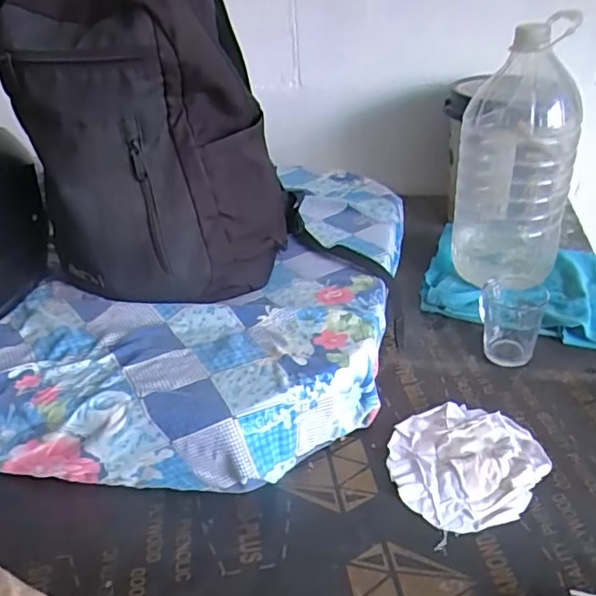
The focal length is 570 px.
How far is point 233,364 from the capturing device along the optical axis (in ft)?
2.125

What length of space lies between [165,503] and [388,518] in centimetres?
24.4

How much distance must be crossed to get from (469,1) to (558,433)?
100.8 centimetres

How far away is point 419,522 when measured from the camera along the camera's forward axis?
0.591 meters

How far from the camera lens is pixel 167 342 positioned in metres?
0.698

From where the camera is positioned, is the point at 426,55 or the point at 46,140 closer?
the point at 46,140

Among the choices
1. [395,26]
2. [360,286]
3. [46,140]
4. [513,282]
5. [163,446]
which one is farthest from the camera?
[395,26]

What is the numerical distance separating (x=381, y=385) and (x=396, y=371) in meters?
0.036

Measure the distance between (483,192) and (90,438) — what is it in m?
0.743

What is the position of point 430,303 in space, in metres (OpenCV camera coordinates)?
(0.212, 0.009, 0.913)

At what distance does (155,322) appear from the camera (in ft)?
2.424

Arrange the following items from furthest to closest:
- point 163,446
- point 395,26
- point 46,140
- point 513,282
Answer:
1. point 395,26
2. point 513,282
3. point 46,140
4. point 163,446

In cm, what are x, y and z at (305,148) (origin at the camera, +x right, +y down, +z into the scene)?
(2.1, -40.2, 155.9)

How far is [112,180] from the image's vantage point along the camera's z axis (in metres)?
0.692

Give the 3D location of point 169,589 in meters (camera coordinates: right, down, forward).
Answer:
(-0.123, 0.278, 0.543)

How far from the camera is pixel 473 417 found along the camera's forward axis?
701mm

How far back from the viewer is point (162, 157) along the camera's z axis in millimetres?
701

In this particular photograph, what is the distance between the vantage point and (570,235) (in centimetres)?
115.4

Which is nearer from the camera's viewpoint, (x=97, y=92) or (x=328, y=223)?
(x=97, y=92)

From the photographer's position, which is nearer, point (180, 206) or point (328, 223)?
point (180, 206)

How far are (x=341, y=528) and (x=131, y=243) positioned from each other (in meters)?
0.420

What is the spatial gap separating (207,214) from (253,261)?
9.3cm

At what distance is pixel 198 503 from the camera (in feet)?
2.061
